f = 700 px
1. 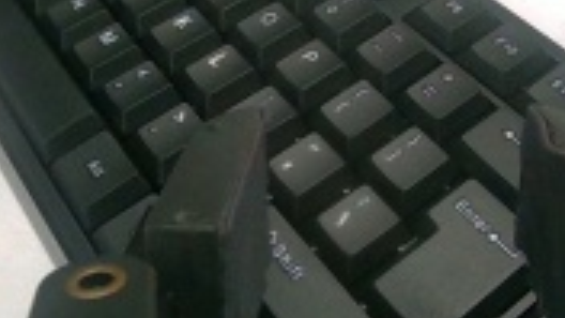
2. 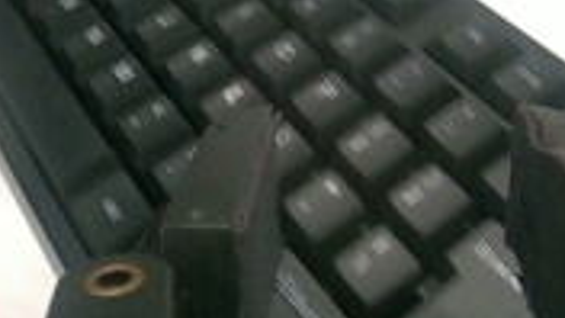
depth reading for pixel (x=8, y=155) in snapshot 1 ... 181 millimeters
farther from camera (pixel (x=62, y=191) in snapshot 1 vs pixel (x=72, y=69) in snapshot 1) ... pixel (x=72, y=69) in snapshot 1
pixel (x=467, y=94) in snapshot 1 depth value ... 164 millimeters
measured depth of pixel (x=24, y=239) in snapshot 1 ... 182 millimeters
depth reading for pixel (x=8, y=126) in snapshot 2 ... 194 millimeters
